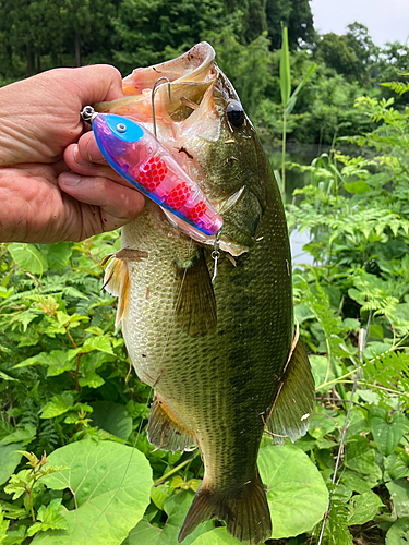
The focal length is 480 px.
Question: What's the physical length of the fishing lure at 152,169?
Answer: 0.105 meters

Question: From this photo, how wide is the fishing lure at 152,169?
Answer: 0.028 meters

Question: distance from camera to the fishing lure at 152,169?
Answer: 0.276 meters

